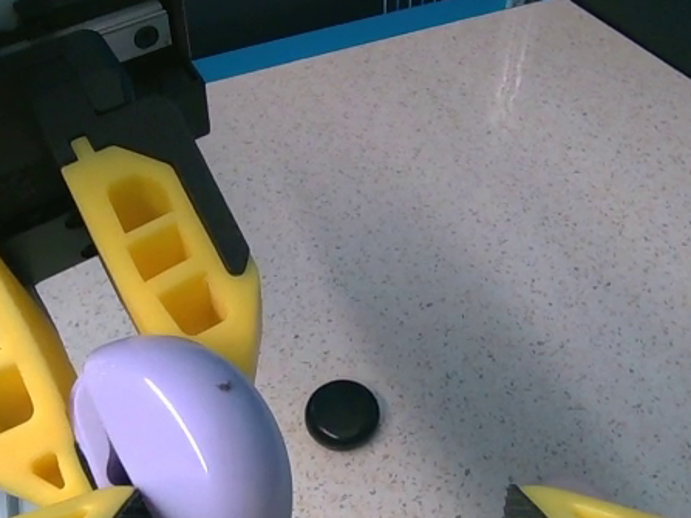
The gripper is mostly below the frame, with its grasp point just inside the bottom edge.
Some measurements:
forward gripper travel left to the round black case located at (343, 413): 247mm
